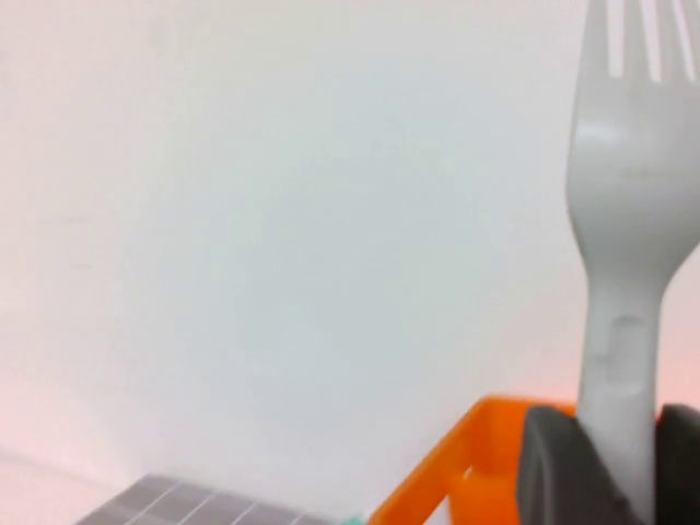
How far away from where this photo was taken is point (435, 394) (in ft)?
1.327

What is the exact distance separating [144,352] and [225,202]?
5.42 inches

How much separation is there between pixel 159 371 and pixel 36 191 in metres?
0.158

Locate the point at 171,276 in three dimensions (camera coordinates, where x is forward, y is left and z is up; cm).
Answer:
(45.5, 12.0, 0.3)

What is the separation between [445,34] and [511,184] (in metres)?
0.086

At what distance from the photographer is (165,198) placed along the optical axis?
441mm

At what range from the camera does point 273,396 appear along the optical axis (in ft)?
1.472

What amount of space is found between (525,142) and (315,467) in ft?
0.830

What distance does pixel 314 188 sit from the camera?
1.308 ft

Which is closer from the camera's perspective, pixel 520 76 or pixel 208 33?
pixel 520 76

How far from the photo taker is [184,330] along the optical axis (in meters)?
0.464

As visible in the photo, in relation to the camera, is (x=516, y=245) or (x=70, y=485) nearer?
(x=516, y=245)

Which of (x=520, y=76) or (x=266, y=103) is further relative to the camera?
(x=266, y=103)

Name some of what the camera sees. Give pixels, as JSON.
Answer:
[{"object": "fork", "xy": [633, 209]}]

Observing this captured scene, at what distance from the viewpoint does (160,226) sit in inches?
17.66

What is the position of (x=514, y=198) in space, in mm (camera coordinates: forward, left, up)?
(359, -93, 44)

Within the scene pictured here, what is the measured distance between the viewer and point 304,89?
1.256 feet

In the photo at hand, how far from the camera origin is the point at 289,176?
1.317 feet
